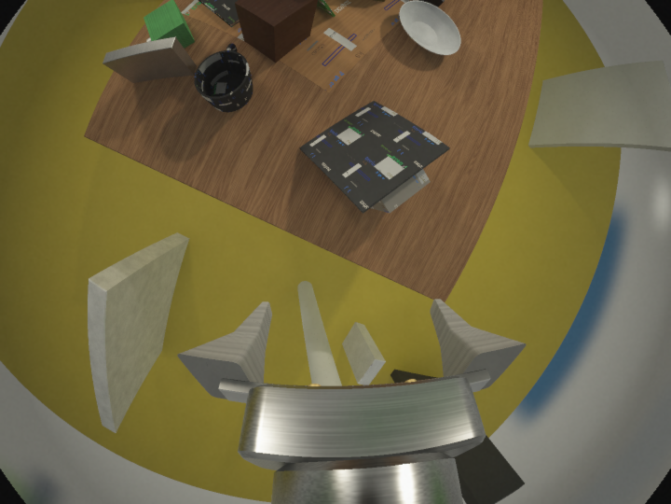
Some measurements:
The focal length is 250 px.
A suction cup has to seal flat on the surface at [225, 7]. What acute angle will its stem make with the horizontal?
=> 90 deg
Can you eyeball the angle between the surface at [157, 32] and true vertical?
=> 89 deg
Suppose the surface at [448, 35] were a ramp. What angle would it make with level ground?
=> 40 deg
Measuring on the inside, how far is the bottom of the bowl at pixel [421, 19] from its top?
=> 1.4 inches
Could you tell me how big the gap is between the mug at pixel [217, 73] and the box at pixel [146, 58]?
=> 1.8 inches
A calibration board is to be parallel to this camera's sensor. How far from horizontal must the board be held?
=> 18 deg
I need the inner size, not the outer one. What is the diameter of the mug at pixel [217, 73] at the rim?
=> 3.1 inches
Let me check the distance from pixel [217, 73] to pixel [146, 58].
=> 5.1 inches
